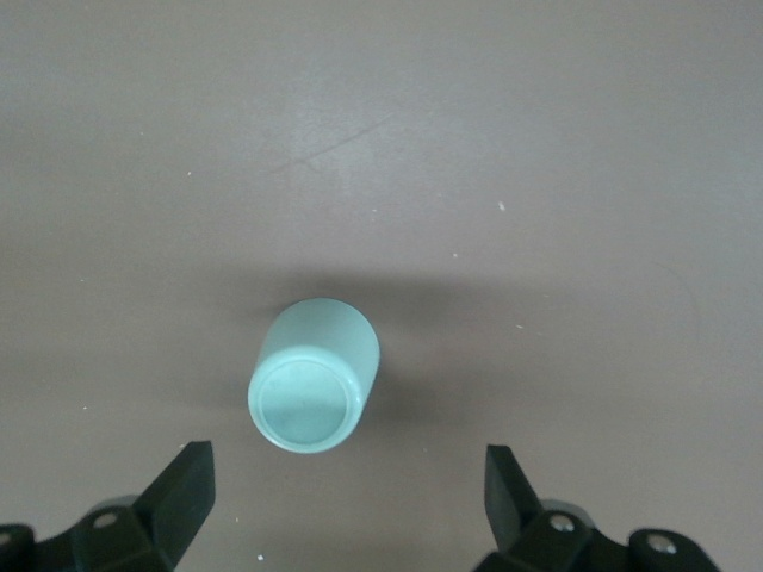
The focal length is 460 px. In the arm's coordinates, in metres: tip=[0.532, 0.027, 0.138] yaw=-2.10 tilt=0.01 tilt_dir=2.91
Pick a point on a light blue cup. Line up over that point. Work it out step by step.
Light blue cup: pixel (316, 368)
Going straight down, the gripper lands at: (360, 393)
Offset right in the picture ≈ -0.021 m
Offset up in the picture ≈ 0.013 m
Picture right, in the arm's axes = (cos(yaw), sin(yaw)) = (cos(-2.10), sin(-2.10)) = (-0.505, -0.863)
Picture up, in the arm's axes = (-sin(yaw), cos(yaw)) = (0.863, -0.505)
Move = offset right × picture right + offset up × picture up = -0.021 × (-0.505, -0.863) + 0.013 × (0.863, -0.505) = (0.022, 0.012) m
Goal = tip + move = (0.532, 0.027) + (0.022, 0.012) = (0.554, 0.039) m
Distance to move = √(0.022² + 0.012²) = 0.025 m
Lined up already (within 0.02 m)? 0.025 ≥ 0.02, so no
